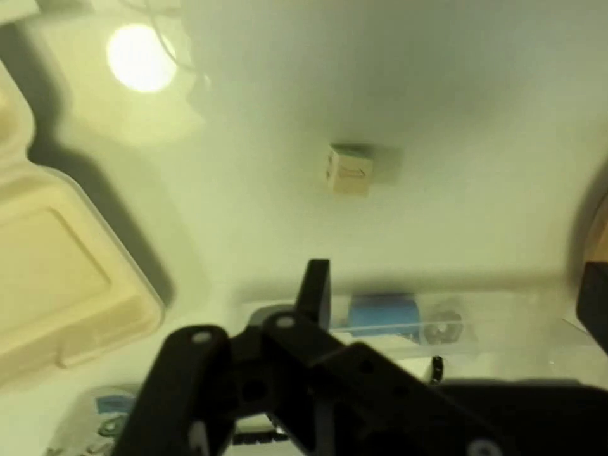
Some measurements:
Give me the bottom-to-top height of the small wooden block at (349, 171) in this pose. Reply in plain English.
It stands 31mm high.
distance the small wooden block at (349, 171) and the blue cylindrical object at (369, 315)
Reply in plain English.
Looks like 145mm.
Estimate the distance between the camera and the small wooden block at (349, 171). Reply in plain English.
The small wooden block at (349, 171) sits about 350mm away.
